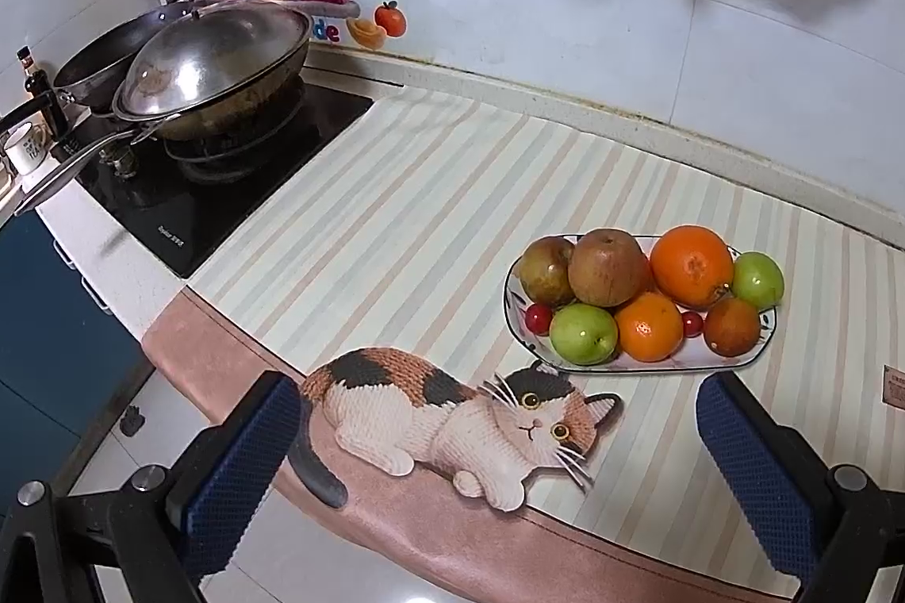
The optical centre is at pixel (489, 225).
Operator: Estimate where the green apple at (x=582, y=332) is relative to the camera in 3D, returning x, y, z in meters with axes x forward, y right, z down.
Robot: [0.392, 0.072, 0.083]
